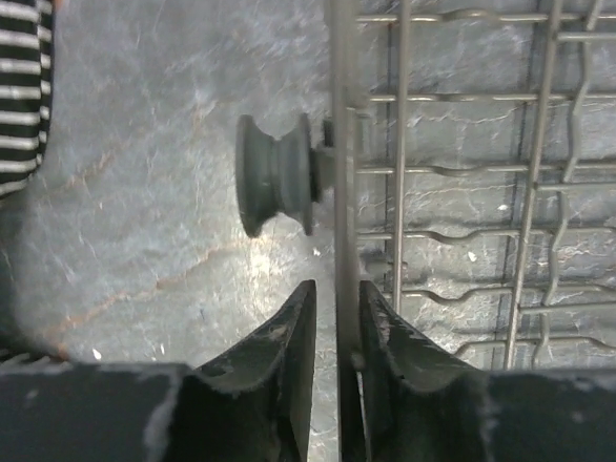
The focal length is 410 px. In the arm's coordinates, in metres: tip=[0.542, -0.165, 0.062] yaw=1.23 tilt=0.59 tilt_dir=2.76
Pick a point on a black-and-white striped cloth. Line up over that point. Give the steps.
Black-and-white striped cloth: pixel (26, 4)
Going straight down, the gripper lands at: (335, 252)
Offset right in the picture ≈ -0.112 m
Offset up in the picture ≈ 0.100 m
Picture right, in the arm's axes = (cos(yaw), sin(yaw)) = (cos(1.23), sin(1.23)) = (0.334, 0.942)
Picture up, in the arm's axes = (-sin(yaw), cos(yaw)) = (-0.942, 0.334)
Move = offset right · picture right + offset up · picture up = -0.112 · (0.334, 0.942) + 0.100 · (-0.942, 0.334) = (-0.132, -0.072) m
New position = tip + move = (0.542, -0.165) + (-0.132, -0.072) = (0.410, -0.237) m
Length of the move = √((-0.132)² + (-0.072)²) = 0.150 m
Lined up to begin with (within 0.02 m)? 0.150 ≥ 0.02, so no
